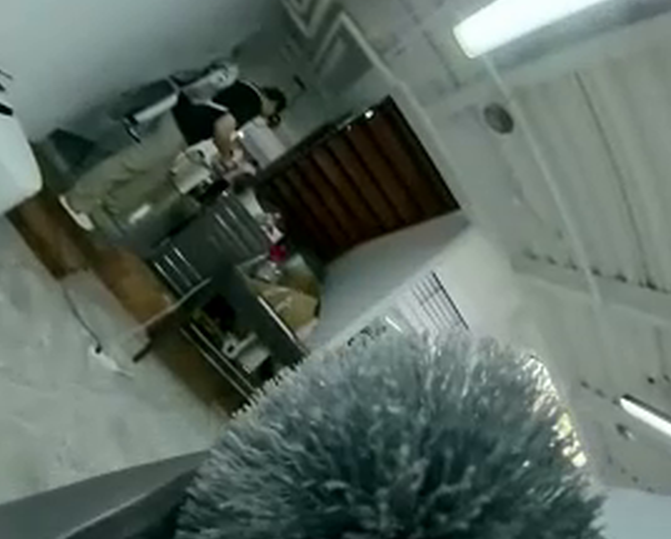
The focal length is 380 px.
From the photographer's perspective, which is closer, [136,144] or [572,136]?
[572,136]

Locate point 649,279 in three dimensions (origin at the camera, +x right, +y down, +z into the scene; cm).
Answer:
(208.5, 7.6, 210.2)

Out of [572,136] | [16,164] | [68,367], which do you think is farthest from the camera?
[572,136]

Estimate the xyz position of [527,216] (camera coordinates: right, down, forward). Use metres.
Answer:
(1.597, -0.435, 2.950)

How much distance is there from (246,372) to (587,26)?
9.724ft

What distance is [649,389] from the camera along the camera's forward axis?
271.6cm

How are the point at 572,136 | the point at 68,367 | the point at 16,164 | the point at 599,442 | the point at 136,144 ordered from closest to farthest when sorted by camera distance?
1. the point at 16,164
2. the point at 68,367
3. the point at 572,136
4. the point at 136,144
5. the point at 599,442

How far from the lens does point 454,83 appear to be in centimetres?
255.2

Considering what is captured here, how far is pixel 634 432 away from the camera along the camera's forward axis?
3006 millimetres

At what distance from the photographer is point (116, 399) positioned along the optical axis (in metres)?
1.75

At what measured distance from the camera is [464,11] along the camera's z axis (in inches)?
68.72

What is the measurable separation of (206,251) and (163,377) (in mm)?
934

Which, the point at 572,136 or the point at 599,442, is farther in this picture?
the point at 599,442

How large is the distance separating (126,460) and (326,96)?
154.73 inches

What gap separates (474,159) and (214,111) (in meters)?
2.02

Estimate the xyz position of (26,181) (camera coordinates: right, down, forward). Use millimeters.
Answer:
(-1386, -389, 1390)

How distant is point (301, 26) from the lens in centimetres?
300.6

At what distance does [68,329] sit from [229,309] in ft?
3.89

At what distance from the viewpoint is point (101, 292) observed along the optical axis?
233.5 cm

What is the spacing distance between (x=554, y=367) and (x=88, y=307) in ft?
13.99

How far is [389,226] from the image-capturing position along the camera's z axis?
13.640 feet

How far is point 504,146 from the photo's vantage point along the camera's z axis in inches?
102.81

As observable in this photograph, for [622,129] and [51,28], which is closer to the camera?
[51,28]
